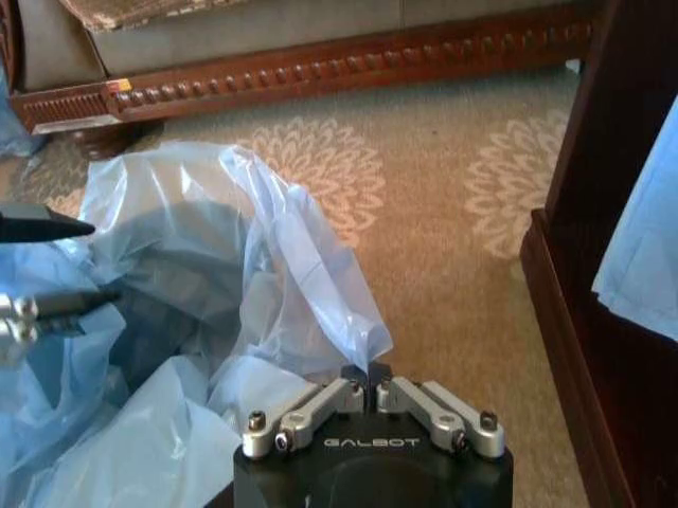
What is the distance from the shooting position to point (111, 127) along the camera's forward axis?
90.9 cm

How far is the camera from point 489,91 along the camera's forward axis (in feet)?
2.69

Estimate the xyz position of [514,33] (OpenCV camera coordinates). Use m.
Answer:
(0.345, -0.342, 0.686)

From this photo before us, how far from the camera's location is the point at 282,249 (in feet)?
0.73

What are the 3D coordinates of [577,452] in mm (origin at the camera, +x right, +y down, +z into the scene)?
(272, 166, 394)

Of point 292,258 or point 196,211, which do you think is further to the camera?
point 196,211

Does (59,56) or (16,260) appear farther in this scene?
(59,56)

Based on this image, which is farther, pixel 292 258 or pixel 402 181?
pixel 402 181

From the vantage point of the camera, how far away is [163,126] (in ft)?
3.23

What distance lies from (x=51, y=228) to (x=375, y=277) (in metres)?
0.43

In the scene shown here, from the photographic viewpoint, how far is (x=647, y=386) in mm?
357

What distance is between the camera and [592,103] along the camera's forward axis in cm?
37.9

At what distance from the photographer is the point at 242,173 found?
26.9 centimetres

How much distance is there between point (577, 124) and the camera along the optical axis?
0.40 m

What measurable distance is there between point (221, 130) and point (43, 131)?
431mm

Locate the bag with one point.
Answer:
(266, 287)

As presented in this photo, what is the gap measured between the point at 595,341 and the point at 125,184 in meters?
0.49

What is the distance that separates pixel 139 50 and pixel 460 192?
723 millimetres
